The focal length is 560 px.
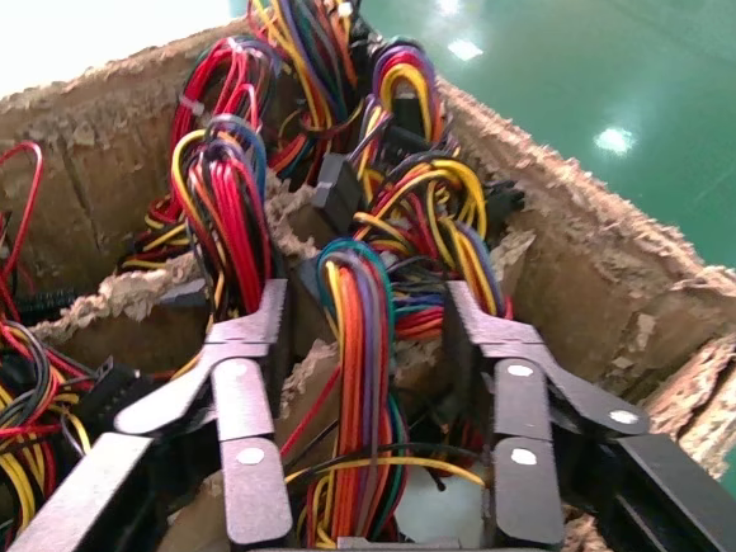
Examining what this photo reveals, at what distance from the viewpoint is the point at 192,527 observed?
168 millimetres

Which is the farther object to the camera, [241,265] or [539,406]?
[241,265]

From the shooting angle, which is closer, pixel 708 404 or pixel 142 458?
pixel 142 458

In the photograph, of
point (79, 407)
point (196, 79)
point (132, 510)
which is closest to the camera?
point (132, 510)

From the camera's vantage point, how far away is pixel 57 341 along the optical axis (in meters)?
0.187

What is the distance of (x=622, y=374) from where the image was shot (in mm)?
227

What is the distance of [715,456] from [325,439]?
0.109m

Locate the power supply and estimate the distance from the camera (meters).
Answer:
(439, 508), 0.249 meters

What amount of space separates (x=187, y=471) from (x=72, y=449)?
0.090 meters

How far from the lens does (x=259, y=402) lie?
0.337 feet

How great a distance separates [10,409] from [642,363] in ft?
0.716

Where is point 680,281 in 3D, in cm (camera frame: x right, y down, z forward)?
(10.7, 0.2, 19.7)

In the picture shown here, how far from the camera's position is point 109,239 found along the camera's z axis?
0.933ft

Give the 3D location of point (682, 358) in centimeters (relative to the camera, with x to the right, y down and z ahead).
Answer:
(11.3, 3.0, 20.5)

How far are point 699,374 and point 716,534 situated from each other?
0.122m

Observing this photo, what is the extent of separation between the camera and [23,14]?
2.394 ft

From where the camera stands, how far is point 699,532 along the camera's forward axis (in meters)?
0.077

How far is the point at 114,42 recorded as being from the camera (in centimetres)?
69.2
